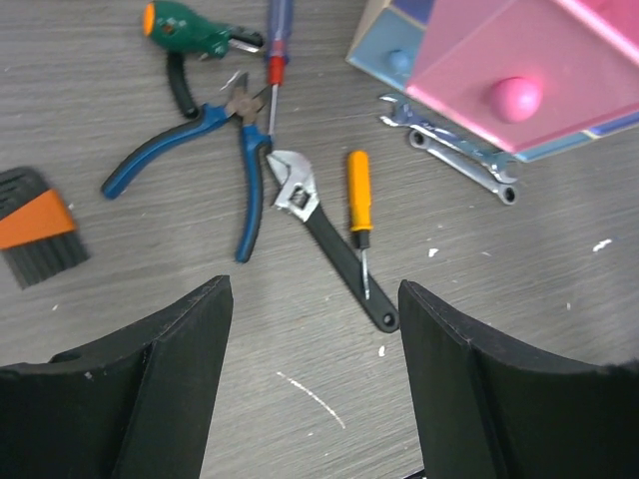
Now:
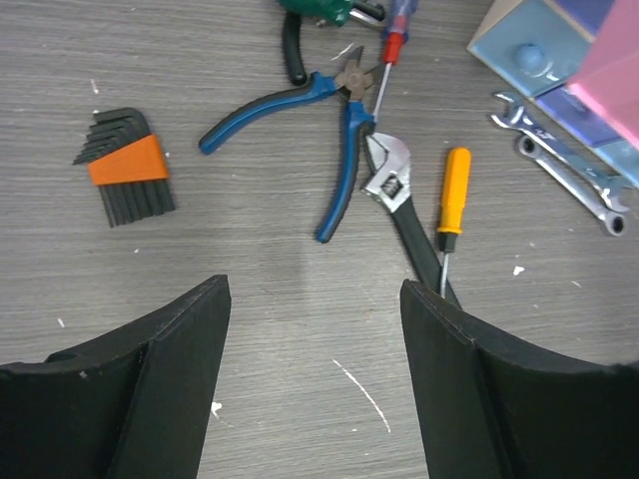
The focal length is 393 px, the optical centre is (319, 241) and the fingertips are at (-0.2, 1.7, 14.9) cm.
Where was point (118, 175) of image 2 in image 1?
[20, 236]
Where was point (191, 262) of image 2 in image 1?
[115, 308]
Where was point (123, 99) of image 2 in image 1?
[13, 159]
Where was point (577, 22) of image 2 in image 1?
[423, 26]
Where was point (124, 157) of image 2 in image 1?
[24, 216]
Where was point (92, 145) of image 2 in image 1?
out of view
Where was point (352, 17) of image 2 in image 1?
[232, 47]
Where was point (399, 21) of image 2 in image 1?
[278, 45]
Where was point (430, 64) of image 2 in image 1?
[315, 79]
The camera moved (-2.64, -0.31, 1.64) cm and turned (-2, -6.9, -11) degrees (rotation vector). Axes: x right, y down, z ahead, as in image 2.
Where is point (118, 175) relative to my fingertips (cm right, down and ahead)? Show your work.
In image 1: (20, 236)
Lens distortion: small, but the point shifts too little to triangulate reliably
Depth by eye ≈ 27.1 cm
Right of the camera = (x − centre x) × depth ÷ focal length = (118 − 319) × 27.1 ÷ 393 = -13.9 cm
Down from the camera = (y − centre y) × depth ÷ focal length = (175 − 241) × 27.1 ÷ 393 = -4.6 cm
From the fingertips = (right, down, depth) − fingertips = (-13.9, -4.6, 27.1) − (-0.2, 1.7, 14.9) = (-13.7, -6.3, 12.2) cm
If I closed now, would that point be between the fingertips? no
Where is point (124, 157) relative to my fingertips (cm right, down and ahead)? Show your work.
In image 1: (24, 216)
Lens distortion: small, but the point shifts too little to triangulate reliably
Depth by eye ≈ 27.1 cm
Right of the camera ≈ -13.6 cm
Down from the camera ≈ -5.9 cm
From the fingertips = (right, down, depth) − fingertips = (-13.6, -5.9, 27.1) − (-0.2, 1.7, 14.9) = (-13.4, -7.6, 12.2) cm
If I closed now, would that point be between the fingertips? no
